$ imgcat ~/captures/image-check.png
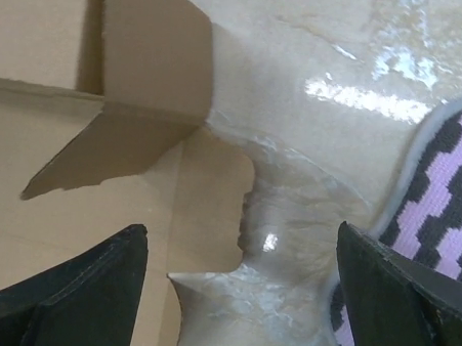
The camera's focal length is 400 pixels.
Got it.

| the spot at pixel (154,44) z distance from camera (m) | 0.156 |
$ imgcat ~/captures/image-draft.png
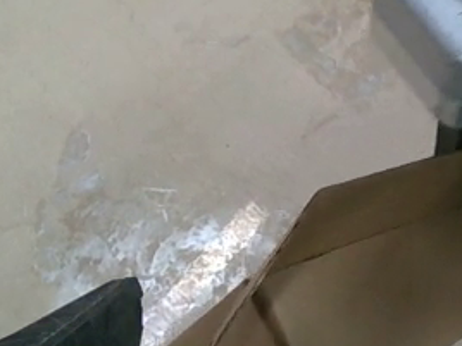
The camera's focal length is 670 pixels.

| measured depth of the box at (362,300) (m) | 0.228 |
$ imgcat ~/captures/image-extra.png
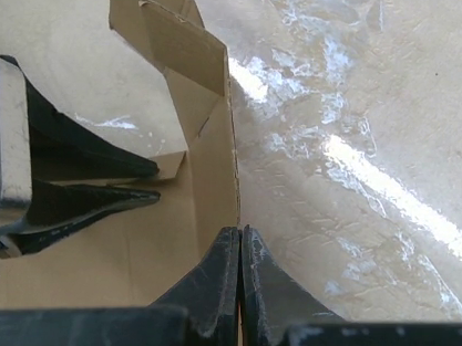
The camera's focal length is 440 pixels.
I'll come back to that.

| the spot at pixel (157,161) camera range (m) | 0.287 |
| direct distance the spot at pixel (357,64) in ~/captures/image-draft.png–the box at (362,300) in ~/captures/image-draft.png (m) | 0.272 |
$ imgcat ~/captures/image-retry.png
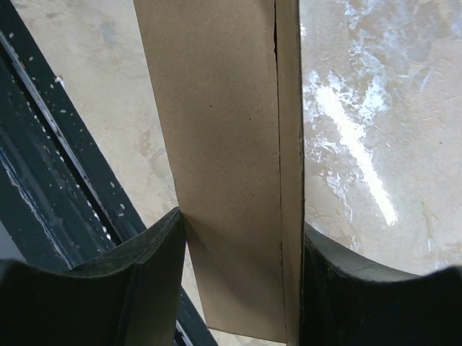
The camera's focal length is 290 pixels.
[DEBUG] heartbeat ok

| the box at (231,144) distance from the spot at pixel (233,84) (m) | 0.022 |
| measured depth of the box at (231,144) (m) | 0.108 |
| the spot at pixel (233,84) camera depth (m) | 0.098 |
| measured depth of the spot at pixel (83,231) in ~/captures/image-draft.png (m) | 0.380 |
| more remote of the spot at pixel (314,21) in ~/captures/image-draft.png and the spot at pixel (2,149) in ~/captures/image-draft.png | spot at pixel (314,21) in ~/captures/image-draft.png |
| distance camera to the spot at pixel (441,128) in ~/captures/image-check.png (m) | 0.176 |
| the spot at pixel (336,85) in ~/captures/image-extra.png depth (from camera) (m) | 0.275 |
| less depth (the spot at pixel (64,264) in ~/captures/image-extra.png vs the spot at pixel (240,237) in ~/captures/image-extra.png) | spot at pixel (240,237) in ~/captures/image-extra.png |
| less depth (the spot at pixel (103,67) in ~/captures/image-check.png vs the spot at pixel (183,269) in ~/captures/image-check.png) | spot at pixel (103,67) in ~/captures/image-check.png |
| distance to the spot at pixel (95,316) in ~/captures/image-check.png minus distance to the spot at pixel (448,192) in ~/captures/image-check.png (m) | -0.073 |
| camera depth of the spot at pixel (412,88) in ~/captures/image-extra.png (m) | 0.266 |
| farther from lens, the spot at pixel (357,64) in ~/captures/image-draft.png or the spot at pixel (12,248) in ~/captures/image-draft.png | spot at pixel (357,64) in ~/captures/image-draft.png |
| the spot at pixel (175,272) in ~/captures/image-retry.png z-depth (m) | 0.112 |
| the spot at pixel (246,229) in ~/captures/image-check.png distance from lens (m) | 0.214 |
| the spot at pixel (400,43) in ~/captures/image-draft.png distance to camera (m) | 0.153 |
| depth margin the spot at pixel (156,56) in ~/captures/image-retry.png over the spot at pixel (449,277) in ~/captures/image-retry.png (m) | 0.068 |
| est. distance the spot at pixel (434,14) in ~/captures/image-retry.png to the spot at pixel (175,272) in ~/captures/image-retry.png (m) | 0.247 |
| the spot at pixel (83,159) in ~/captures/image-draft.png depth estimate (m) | 0.400 |
